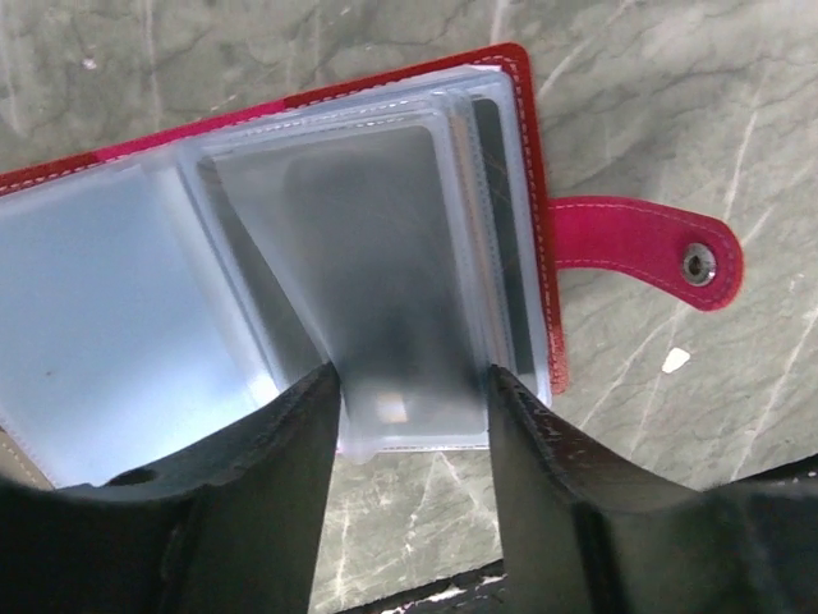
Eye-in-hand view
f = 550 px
On which side, left or right, of the fingers is the red card holder at x=623, y=236?
=> right
Would the gripper still be short of the red card holder at x=623, y=236 after advancing 4 centimeters in the direction it points? Reply YES or NO.
=> NO
